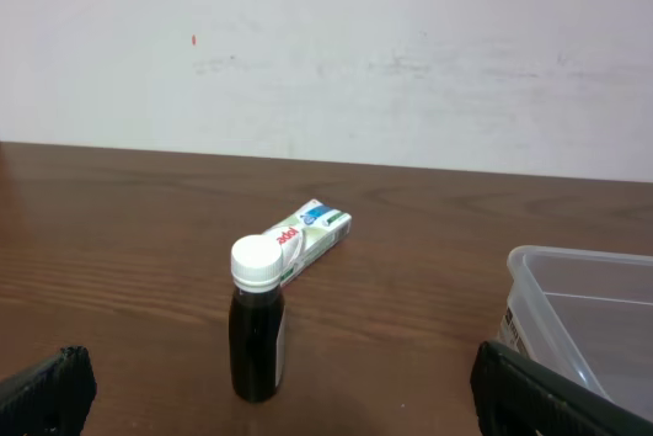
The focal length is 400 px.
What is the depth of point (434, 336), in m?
0.32
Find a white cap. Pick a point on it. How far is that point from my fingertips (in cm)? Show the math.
Where the fingertips would meet: at (268, 364), depth ≈ 9.5 cm
White cap: at (258, 260), depth ≈ 22.7 cm
Forward = object depth − fingertip depth = 22.7 − 9.5 = 13.2 cm
Right of the fingertips ≈ -0.7 cm
Down from the fingertips ≈ -1.2 cm
Straight-line distance = √(forward² + right² + down²) = √(13.2² + (-0.7)² + (-1.2)²) = 13.3 cm
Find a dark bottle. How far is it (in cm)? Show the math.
Position in the image: (258, 299)
Edge pixels: (229, 318), (283, 319)
Span in pixels = √((283 − 229)² + (319 − 318)²) = 54 px
True span ≈ 3.4 cm
Depth = focal length × true span ÷ span in pixels = 400 × 3.4 ÷ 54 = 25.2 cm
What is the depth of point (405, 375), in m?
0.29
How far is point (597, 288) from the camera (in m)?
0.26
